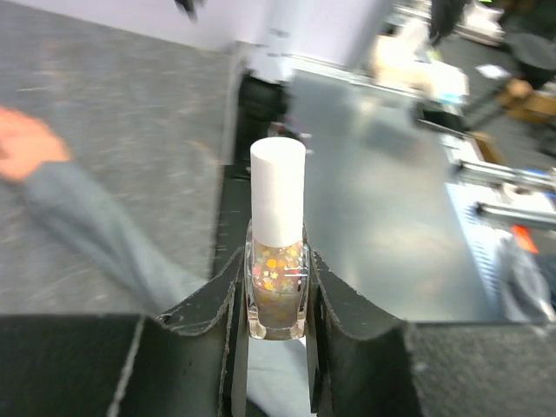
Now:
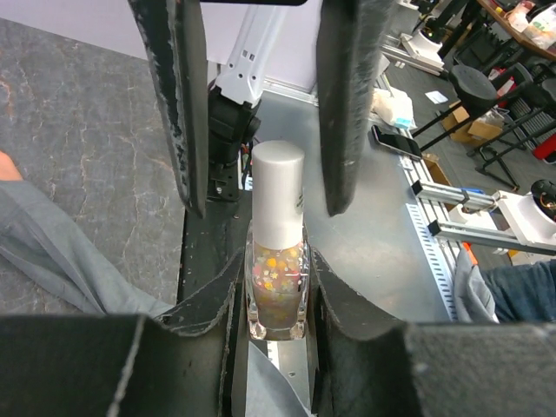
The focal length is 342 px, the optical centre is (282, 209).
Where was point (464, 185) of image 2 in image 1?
[520, 166]
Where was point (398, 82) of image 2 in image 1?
[447, 56]
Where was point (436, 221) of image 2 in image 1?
[479, 201]
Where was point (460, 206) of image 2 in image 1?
[508, 186]
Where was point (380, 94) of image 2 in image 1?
[424, 68]
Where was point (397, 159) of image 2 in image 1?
[440, 137]
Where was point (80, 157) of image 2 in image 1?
[121, 140]
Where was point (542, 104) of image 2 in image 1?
out of view
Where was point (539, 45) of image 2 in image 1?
out of view
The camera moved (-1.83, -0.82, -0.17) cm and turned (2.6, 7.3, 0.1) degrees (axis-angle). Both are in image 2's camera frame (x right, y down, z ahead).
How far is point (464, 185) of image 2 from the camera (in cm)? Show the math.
Same point in image 1: (520, 166)
Lens distortion: small
With the camera's turn undone = (520, 166) rotated by (-2.6, -7.3, -0.1) degrees = (459, 184)
Disparity in x = 459 - 464 = -5 px, too small to triangulate
Estimated depth ≈ 251.0 cm
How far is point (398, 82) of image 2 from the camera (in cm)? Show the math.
Same point in image 1: (447, 56)
Lens distortion: small
With the camera's turn undone = (447, 56) rotated by (-2.6, -7.3, -0.1) degrees = (393, 81)
Disparity in x = 393 - 398 = -5 px, too small to triangulate
Estimated depth ≈ 309.6 cm
